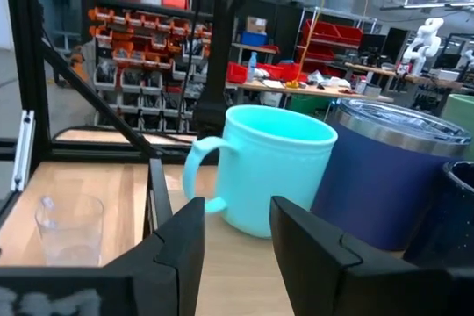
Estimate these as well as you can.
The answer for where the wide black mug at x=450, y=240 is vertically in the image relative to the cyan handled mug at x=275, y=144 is down.
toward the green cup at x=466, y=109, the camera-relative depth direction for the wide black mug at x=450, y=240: farther
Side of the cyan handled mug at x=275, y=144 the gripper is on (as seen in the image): left
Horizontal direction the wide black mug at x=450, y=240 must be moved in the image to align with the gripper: left.
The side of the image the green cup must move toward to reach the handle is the left.
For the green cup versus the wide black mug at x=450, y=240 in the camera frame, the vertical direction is up.
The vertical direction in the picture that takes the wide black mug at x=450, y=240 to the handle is up.
